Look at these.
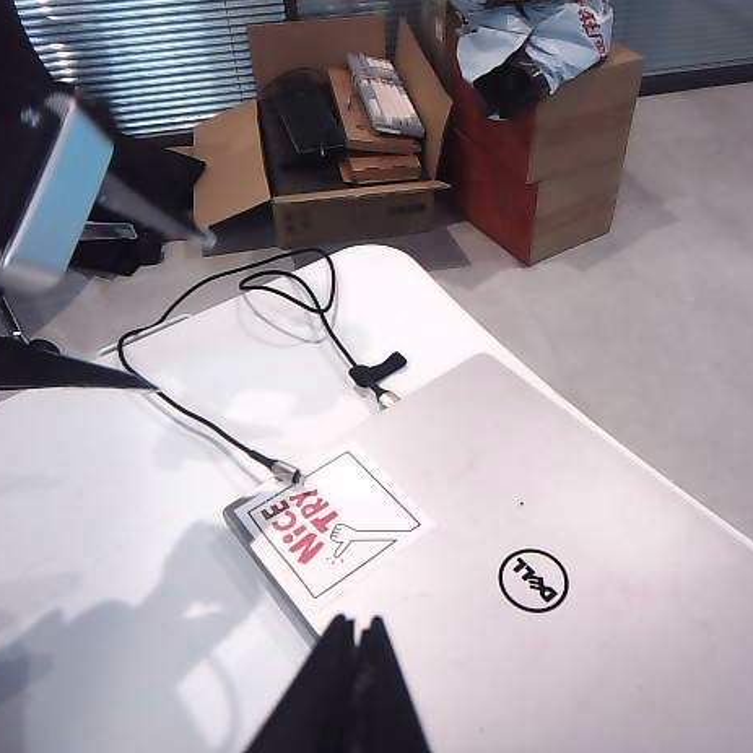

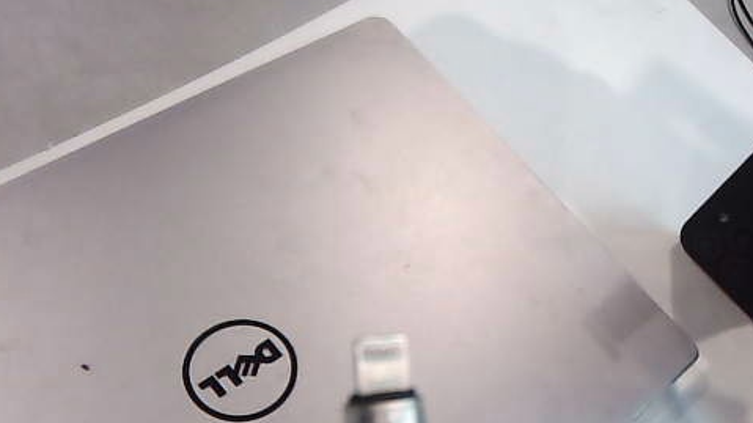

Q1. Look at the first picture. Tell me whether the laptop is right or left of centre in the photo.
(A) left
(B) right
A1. (B)

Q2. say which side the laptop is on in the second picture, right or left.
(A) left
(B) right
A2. (A)

